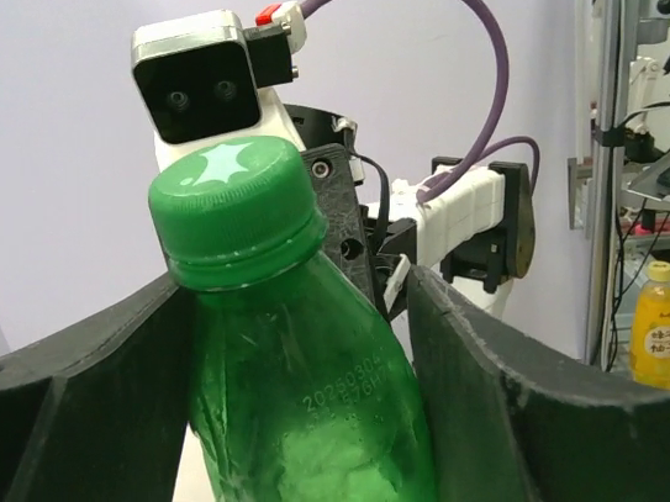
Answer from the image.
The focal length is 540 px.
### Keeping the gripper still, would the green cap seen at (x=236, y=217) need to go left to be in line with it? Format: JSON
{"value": false}

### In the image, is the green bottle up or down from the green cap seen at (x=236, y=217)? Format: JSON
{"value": "down"}

